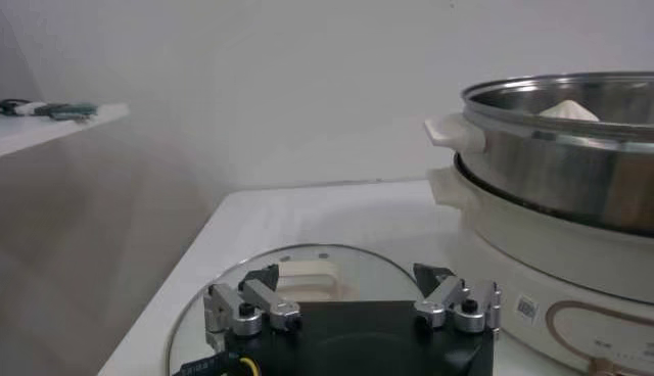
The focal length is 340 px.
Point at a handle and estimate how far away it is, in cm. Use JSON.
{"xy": [453, 133], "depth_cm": 30.6}
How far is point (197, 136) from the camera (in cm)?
67.4
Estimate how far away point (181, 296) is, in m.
0.422
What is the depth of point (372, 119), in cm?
65.7
